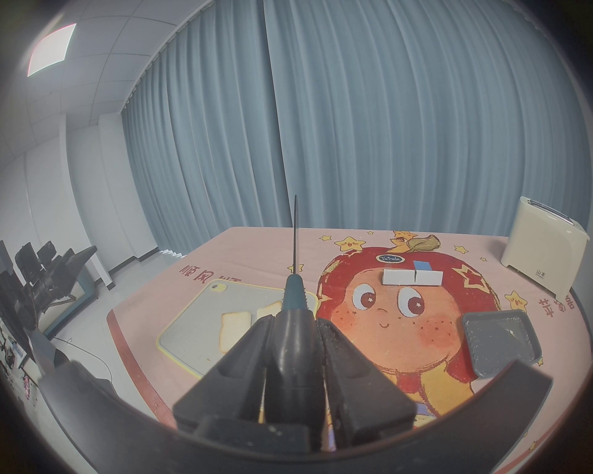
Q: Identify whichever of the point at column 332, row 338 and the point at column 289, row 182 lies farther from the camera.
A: the point at column 289, row 182
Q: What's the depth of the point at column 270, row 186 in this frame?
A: 107.2 cm
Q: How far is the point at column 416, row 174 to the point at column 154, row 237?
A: 365.1 cm
